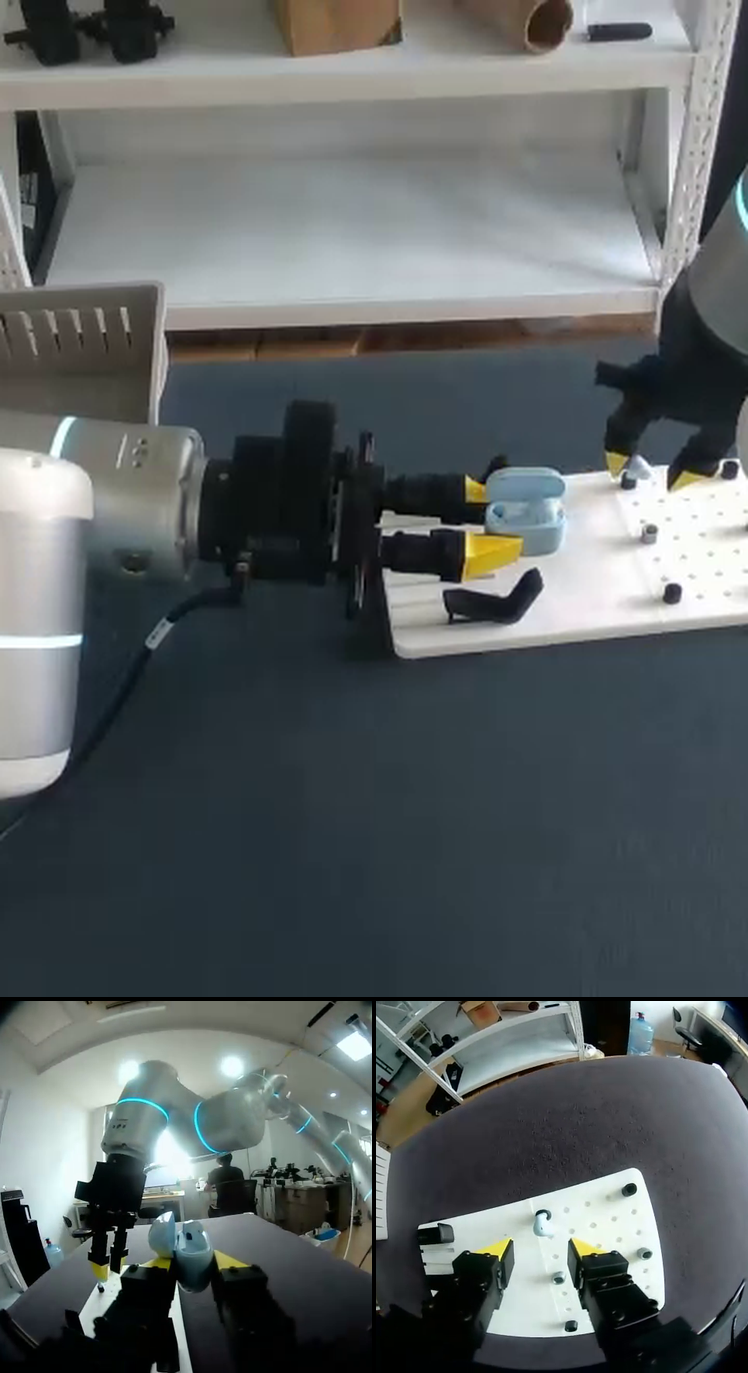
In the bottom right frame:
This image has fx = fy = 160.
Operator: Checking: how far is the black pegs at (559, 1278) from my camera right now? (in inches) Roughly is fine.
Robot: 5 inches, roughly.
Operator: Checking: how far is point (537, 1074) from my camera right now? (in inches) Roughly is fine.
Robot: 8 inches, roughly.
Operator: Checking: how far is the white board at (609, 1214) from my camera right now? (in inches) Roughly is fine.
Robot: 6 inches, roughly.
Operator: Checking: how far is the earbud at (543, 1225) from my camera right now? (in inches) Roughly is fine.
Robot: 5 inches, roughly.
Operator: Checking: how far is point (431, 1131) from my camera right now? (in inches) Roughly is fine.
Robot: 8 inches, roughly.
Operator: Checking: how far is point (500, 1175) from my camera right now? (in inches) Roughly is fine.
Robot: 7 inches, roughly.
